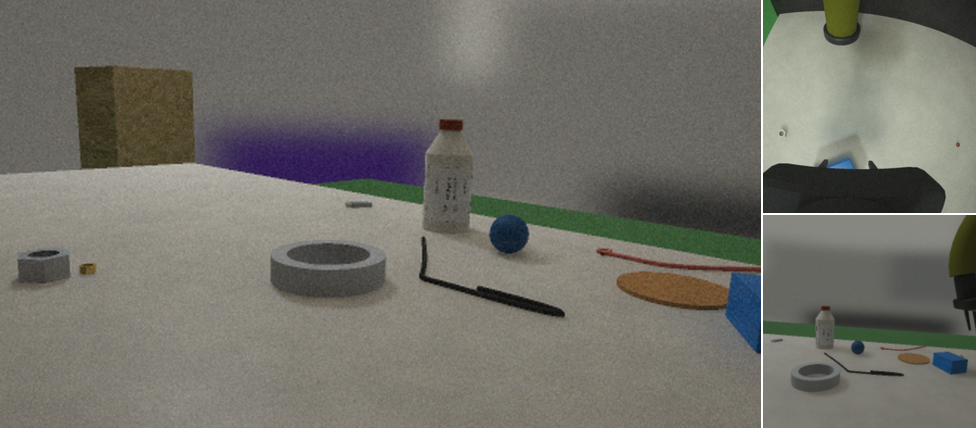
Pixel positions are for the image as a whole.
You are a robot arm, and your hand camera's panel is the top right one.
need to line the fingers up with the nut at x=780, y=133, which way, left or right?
The side of the gripper that the nut at x=780, y=133 is on is the left.

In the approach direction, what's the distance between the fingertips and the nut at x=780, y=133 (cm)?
Measured along the approach axis, the fingertips are short of the nut at x=780, y=133 by 10.6 cm.

